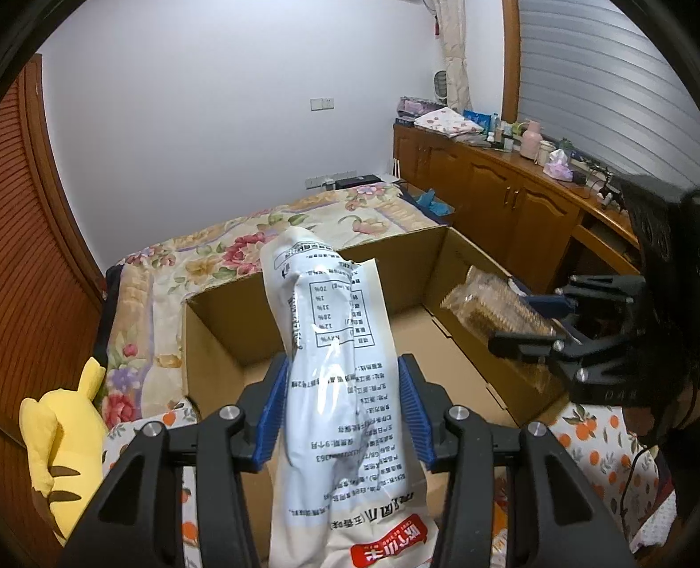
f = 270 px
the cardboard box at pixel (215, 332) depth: 0.262m
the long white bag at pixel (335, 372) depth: 0.097m
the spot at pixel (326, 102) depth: 1.593m
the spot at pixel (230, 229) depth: 1.097m
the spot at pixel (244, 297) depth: 0.255m
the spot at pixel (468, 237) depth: 1.658m
